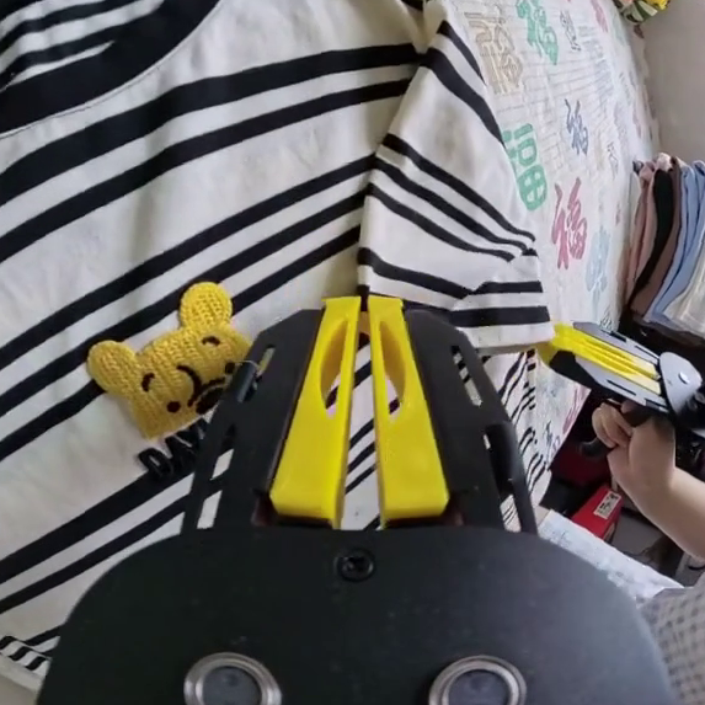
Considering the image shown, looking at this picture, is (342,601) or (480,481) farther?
(480,481)

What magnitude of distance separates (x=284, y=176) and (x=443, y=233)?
0.106m

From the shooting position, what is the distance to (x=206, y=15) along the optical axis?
98mm

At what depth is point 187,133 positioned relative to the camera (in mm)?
116

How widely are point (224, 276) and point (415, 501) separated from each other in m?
0.124

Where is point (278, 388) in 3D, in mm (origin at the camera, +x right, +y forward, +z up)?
(-19, 89, -9)

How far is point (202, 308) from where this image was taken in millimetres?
145

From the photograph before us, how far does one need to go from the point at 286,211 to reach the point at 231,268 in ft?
0.124

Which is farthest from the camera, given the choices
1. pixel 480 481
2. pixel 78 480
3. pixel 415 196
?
pixel 415 196

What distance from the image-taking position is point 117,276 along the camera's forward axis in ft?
0.402

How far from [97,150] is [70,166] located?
1.3cm

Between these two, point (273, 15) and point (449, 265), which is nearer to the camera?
point (273, 15)

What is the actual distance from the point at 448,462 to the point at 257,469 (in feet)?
0.134

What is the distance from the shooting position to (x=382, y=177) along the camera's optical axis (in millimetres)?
173

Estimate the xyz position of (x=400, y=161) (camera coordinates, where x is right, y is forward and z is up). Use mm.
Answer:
(27, 174, 107)

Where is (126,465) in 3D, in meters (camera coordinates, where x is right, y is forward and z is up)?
(-0.111, 0.148, -0.060)

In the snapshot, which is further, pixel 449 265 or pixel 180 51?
pixel 449 265

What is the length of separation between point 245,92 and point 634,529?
73.97 inches

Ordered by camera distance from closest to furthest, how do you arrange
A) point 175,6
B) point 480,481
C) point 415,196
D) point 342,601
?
point 342,601, point 480,481, point 175,6, point 415,196

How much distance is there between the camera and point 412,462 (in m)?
0.074

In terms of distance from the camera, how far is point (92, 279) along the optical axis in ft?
0.383

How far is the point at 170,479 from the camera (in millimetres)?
163

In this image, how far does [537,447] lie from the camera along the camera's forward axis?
43.5 cm
